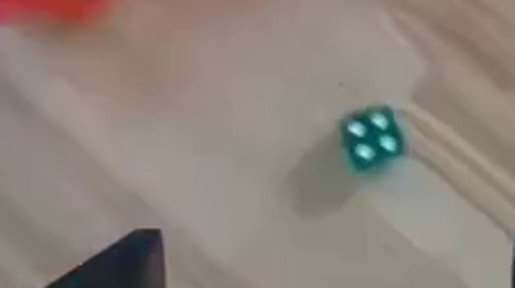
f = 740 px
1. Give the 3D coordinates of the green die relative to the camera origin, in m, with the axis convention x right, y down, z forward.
(0.022, 0.003, 0.177)
